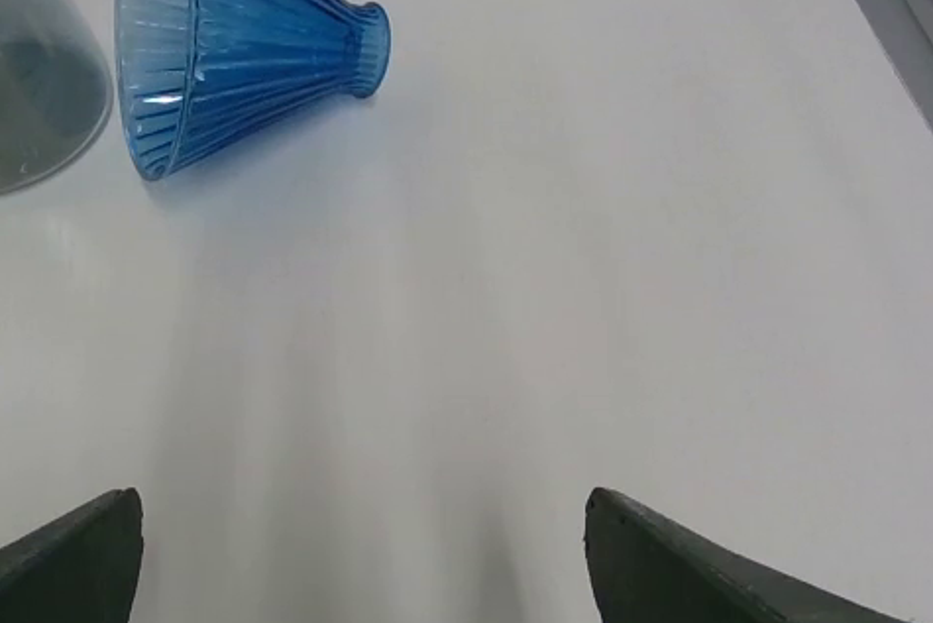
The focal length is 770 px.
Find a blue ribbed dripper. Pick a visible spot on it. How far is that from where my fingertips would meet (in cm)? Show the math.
Where the fingertips would meet: at (360, 508), depth ≈ 14.9 cm
Blue ribbed dripper: at (230, 54), depth ≈ 23.4 cm
Ahead = object depth - fingertip depth = 23.4 - 14.9 = 8.5 cm
Right of the fingertips ≈ -4.0 cm
Down from the fingertips ≈ -13.0 cm
Total distance = √(ahead² + right² + down²) = √(8.5² + (-4.0)² + (-13.0)²) = 16.0 cm
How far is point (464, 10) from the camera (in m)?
0.307
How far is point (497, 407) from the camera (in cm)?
22.5
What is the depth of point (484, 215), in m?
0.258
